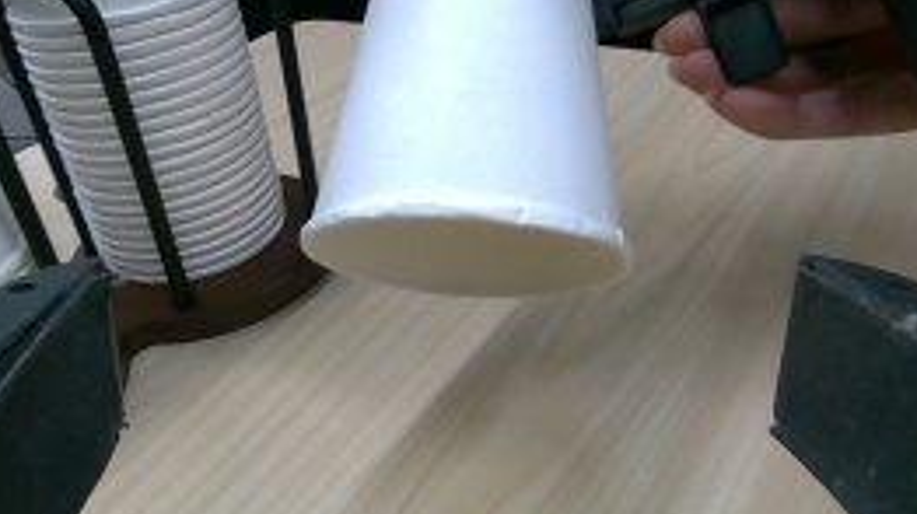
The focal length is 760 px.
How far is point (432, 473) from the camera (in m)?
0.208
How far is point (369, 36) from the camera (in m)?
0.186
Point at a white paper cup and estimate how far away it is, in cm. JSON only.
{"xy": [467, 208], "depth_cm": 15.4}
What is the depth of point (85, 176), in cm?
25.9
